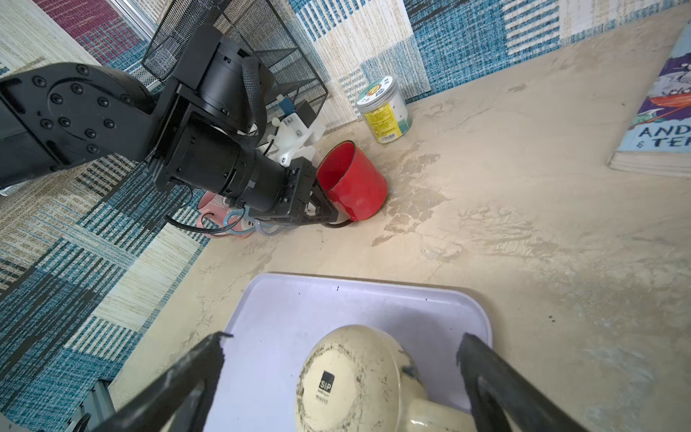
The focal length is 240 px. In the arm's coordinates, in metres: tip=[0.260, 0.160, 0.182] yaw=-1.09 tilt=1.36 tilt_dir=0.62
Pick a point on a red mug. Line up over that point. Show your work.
Red mug: at (355, 187)
Spot straight below the gripper: (426, 409)
Gap right in the picture ≈ -0.032 m
Gap up in the picture ≈ 0.237 m
Picture right, in the arm's axes = (cos(yaw), sin(yaw)) = (cos(-1.09), sin(-1.09)) = (0.462, -0.887)
Picture up, in the arm's axes = (-sin(yaw), cos(yaw)) = (0.887, 0.462)
Move = gap right × picture right + gap up × picture up = -0.032 × (0.462, -0.887) + 0.237 × (0.887, 0.462) = (0.195, 0.138) m
New position = tip + move = (0.260, 0.160) + (0.195, 0.138) = (0.455, 0.298) m
Length of the move = √(0.195² + 0.138²) = 0.239 m
Already lined up (within 0.02 m)? 0.239 ≥ 0.02, so no
